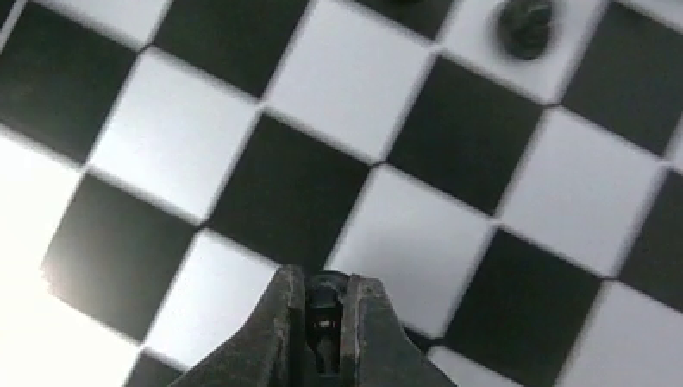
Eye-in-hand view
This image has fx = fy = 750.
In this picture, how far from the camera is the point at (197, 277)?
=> Roughly 0.182 meters.
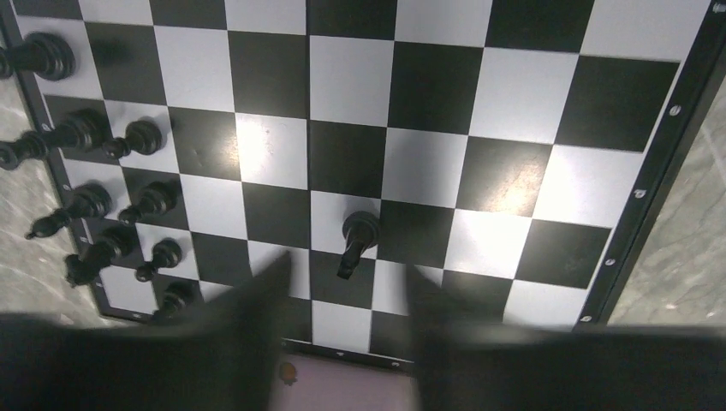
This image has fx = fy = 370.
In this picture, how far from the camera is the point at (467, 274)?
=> Roughly 0.170 meters.
